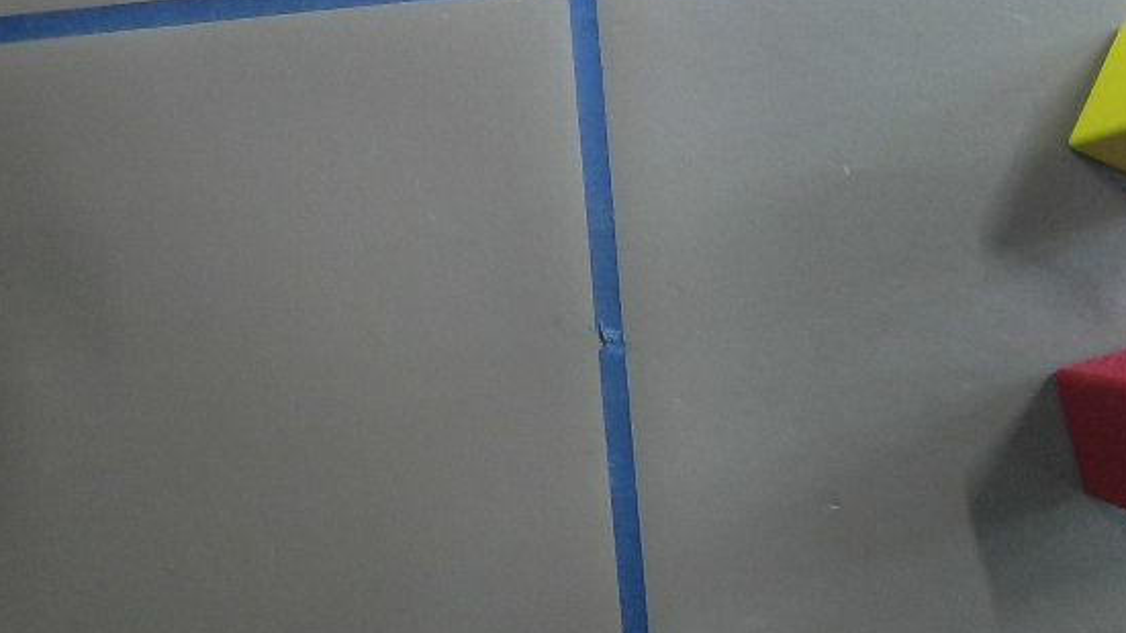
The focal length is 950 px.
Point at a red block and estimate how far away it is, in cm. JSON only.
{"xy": [1100, 386], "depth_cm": 31.8}
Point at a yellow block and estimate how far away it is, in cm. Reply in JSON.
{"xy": [1104, 135], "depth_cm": 31.9}
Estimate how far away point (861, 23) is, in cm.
34.1
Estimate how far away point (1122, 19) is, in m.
0.34
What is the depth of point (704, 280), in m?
0.35
